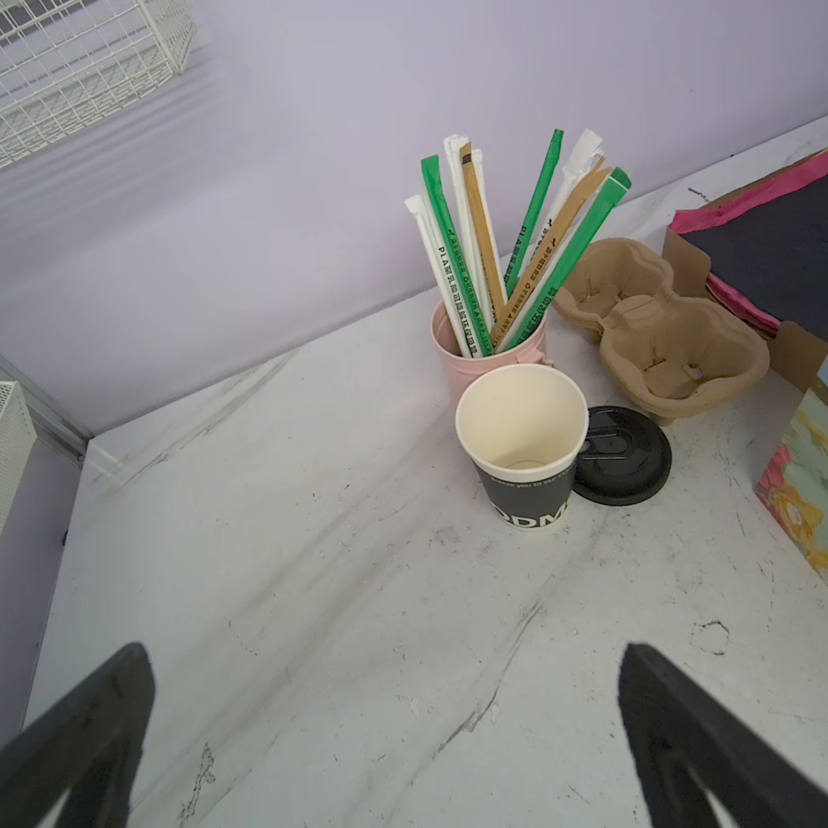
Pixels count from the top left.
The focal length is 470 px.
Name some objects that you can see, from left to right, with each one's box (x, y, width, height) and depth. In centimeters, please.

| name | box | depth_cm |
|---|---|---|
| pink cup | [431, 302, 122, 101] | 37.1 |
| white paper cup | [455, 364, 134, 164] | 36.4 |
| black cup lid | [573, 406, 99, 100] | 37.7 |

